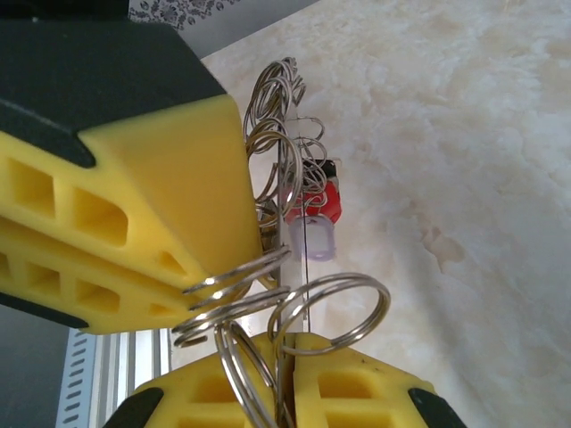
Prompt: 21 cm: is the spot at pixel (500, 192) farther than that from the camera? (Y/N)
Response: Y

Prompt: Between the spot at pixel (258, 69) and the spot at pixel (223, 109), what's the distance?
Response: 53.7 cm

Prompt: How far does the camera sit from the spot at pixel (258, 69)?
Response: 55.9 cm

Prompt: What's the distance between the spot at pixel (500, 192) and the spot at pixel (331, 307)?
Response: 18.7 cm

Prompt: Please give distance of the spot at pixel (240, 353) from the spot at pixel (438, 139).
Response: 36.2 cm

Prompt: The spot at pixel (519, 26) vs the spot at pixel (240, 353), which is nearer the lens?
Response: the spot at pixel (240, 353)

